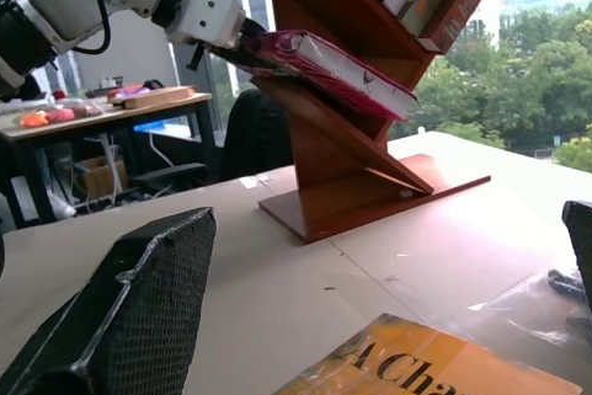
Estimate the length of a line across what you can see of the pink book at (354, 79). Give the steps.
Physical size ≈ 17.3 cm
Edges: (251, 42), (415, 101)
Size in pixels = √((415 - 251)² + (101 - 42)²) = 174 px
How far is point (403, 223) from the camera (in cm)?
52.2
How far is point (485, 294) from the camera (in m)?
0.378
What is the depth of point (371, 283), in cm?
42.2
